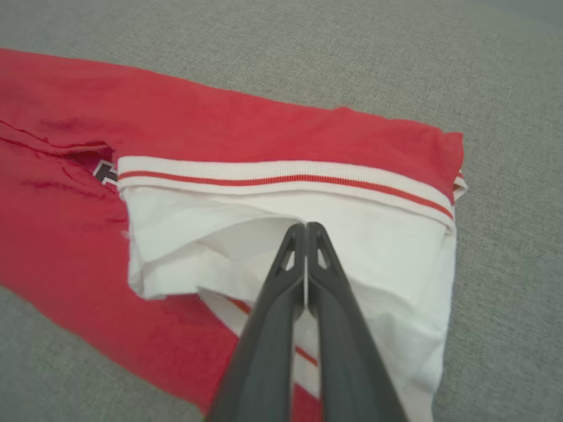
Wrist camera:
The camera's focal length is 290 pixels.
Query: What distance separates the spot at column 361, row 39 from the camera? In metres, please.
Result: 0.23 metres.
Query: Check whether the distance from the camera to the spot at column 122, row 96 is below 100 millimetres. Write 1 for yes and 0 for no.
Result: 0
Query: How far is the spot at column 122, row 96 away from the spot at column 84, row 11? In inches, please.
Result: 6 inches.
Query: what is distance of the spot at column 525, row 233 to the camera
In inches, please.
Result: 6 inches.
